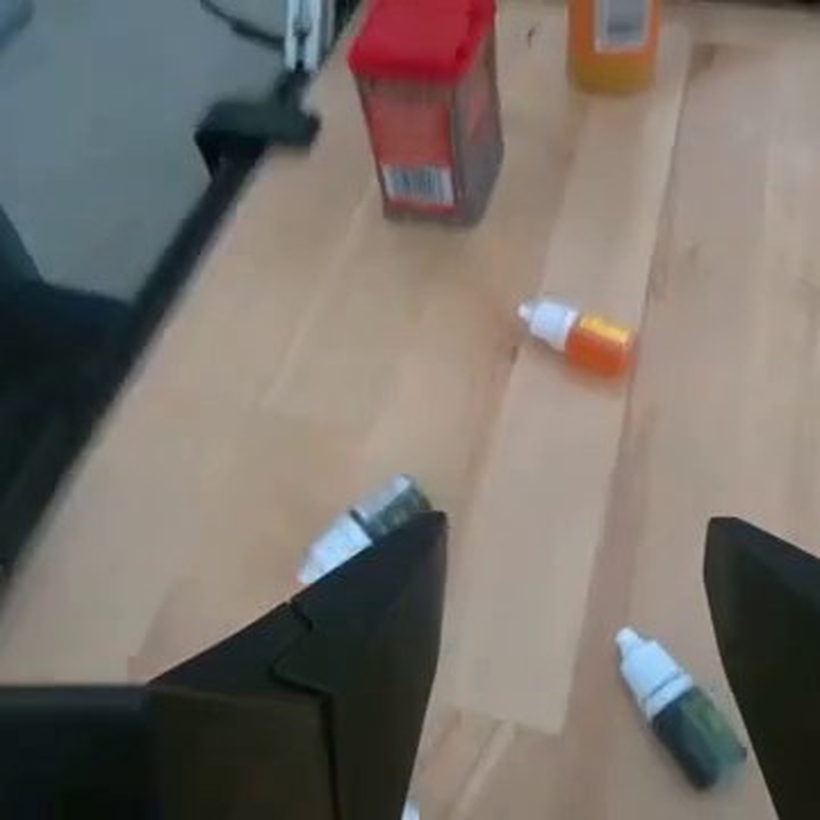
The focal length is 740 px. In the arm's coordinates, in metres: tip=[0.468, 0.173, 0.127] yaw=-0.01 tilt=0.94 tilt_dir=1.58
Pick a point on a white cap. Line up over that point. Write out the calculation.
White cap: pixel (657, 679)
Spot straight below the gripper: (569, 722)
Error right in the picture ≈ 0.026 m
Error up in the picture ≈ 0.008 m
Picture right, in the arm's axes = (cos(yaw), sin(yaw)) = (cos(-0.01), sin(-0.01)) = (1.000, -0.010)
Picture up, in the arm's axes = (-sin(yaw), cos(yaw)) = (0.010, 1.000)
Move = error right * picture right + error up * picture up = 0.026 * (1.000, -0.010) + 0.008 * (0.010, 1.000) = (0.026, 0.008) m
Target = tip + move = (0.468, 0.173) + (0.026, 0.008) = (0.494, 0.181) m
Distance to move = sqrt(0.026^2 + 0.008^2) = 0.027 m
Lined up before the move (within 0.02 m)? 0.027 >= 0.02, so no
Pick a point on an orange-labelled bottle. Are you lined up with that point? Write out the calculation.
Orange-labelled bottle: pixel (586, 338)
Spot straight below the gripper: (569, 722)
Error right in the picture ≈ 0.011 m
Error up in the picture ≈ 0.134 m
Picture right, in the arm's axes = (cos(yaw), sin(yaw)) = (cos(-0.01), sin(-0.01)) = (1.000, -0.010)
Picture up, in the arm's axes = (-sin(yaw), cos(yaw)) = (0.010, 1.000)
Move = error right * picture right + error up * picture up = 0.011 * (1.000, -0.010) + 0.134 * (0.010, 1.000) = (0.012, 0.134) m
Target = tip + move = (0.468, 0.173) + (0.012, 0.134) = (0.480, 0.307) m
Distance to move = sqrt(0.012^2 + 0.134^2) = 0.135 m
Lined up (within 0.02 m)? 0.135 >= 0.02, so no
